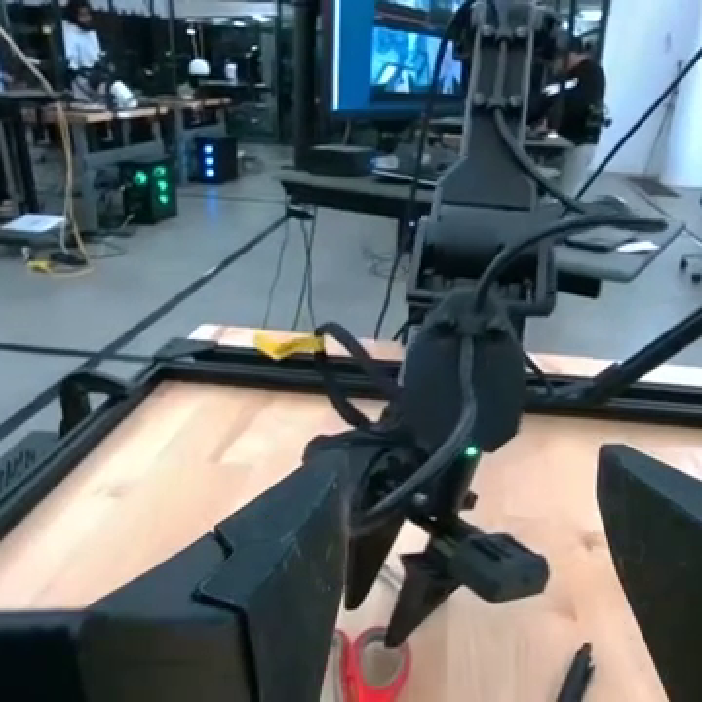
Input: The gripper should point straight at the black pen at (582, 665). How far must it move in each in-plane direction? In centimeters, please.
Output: right by 9.8 centimetres, down by 26.6 centimetres
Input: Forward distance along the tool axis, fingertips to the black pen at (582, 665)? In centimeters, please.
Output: 21.3 centimetres
